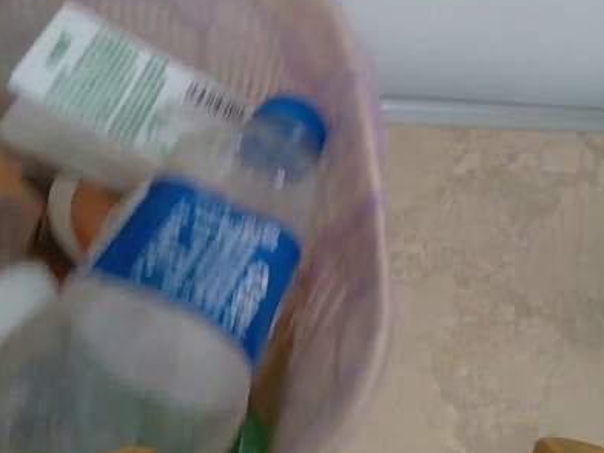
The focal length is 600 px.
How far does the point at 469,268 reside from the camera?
561mm

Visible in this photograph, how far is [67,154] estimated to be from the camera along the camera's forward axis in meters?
0.256

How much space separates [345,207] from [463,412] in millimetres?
331

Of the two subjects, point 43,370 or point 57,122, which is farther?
point 57,122

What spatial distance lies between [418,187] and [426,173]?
0.022 metres

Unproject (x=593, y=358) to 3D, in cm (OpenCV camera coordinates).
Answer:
(26.8, 12.1, 53.0)

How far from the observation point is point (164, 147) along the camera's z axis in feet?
0.843

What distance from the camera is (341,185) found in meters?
0.213

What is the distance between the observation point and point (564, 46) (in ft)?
2.380

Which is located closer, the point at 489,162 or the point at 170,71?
the point at 170,71

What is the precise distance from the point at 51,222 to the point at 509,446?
1.284 feet

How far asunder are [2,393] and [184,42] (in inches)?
8.13

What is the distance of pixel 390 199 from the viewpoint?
0.592m

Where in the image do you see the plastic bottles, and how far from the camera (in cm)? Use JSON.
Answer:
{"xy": [182, 270], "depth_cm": 15.8}

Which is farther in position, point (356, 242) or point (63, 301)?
point (356, 242)

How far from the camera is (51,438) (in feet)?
0.442

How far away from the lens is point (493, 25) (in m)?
0.686

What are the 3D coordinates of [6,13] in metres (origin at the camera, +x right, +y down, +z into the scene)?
(-0.129, -0.094, 0.273)
